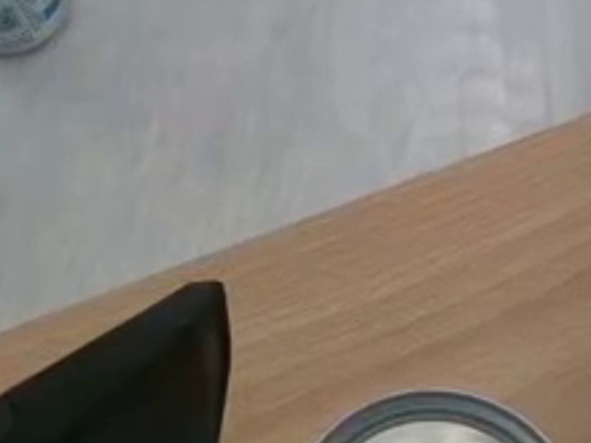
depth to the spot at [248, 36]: 17 inches
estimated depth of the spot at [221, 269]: 12 inches
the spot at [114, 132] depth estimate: 16 inches
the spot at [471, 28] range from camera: 16 inches
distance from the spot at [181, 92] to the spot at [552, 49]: 7 inches
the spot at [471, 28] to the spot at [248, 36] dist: 4 inches
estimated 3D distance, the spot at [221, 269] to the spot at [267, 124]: 4 inches
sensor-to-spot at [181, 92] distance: 16 inches
